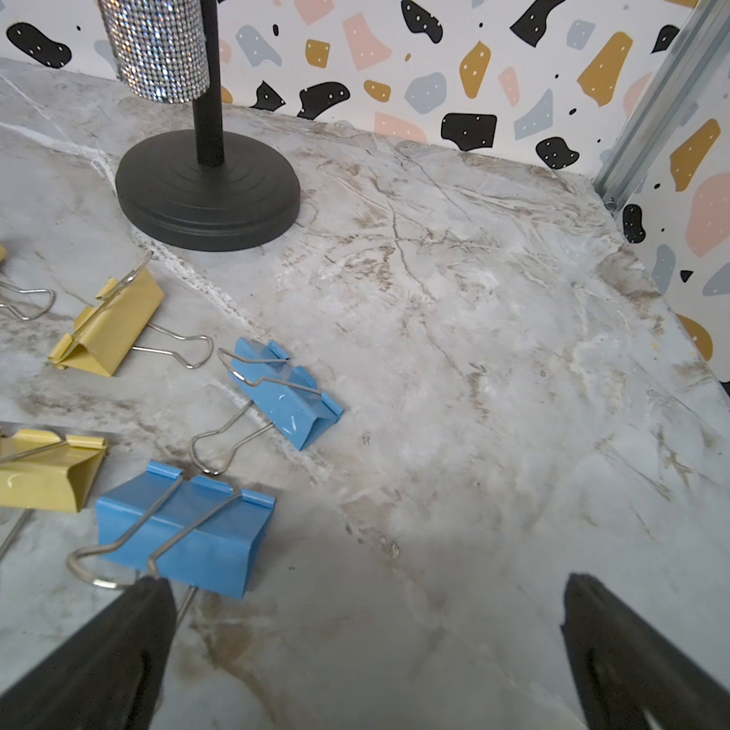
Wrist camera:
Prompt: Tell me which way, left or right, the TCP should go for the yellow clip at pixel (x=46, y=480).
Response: left

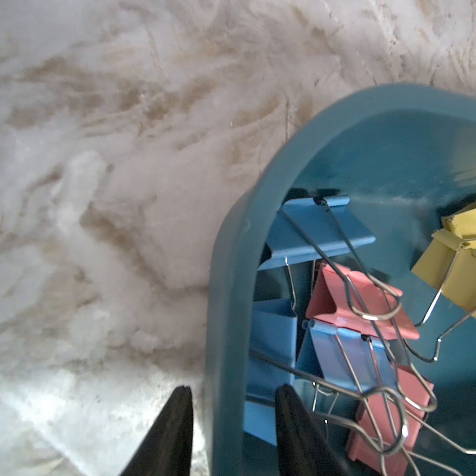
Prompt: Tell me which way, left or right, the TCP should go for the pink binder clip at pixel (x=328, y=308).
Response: right

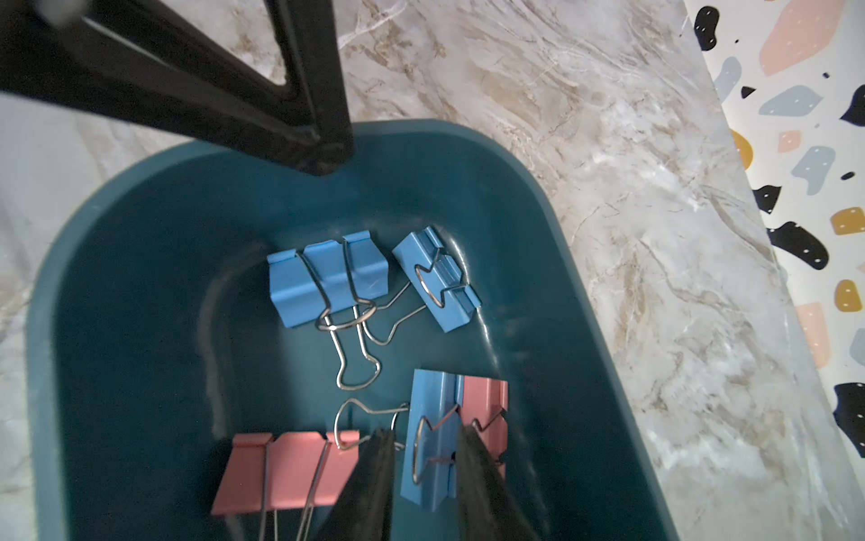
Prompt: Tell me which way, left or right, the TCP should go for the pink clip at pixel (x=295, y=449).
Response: left

